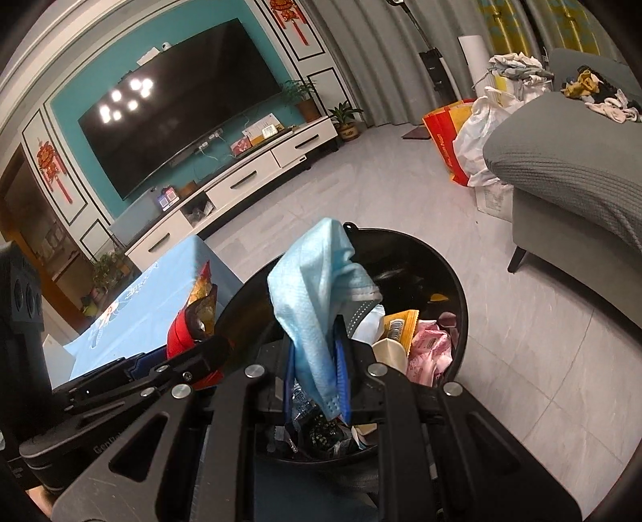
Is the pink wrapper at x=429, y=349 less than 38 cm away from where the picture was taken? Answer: yes
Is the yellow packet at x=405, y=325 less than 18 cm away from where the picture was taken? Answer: no
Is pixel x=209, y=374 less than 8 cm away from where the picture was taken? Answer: no
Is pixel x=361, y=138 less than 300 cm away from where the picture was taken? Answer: yes
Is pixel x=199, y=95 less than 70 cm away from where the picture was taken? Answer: no
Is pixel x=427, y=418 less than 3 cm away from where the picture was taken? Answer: no
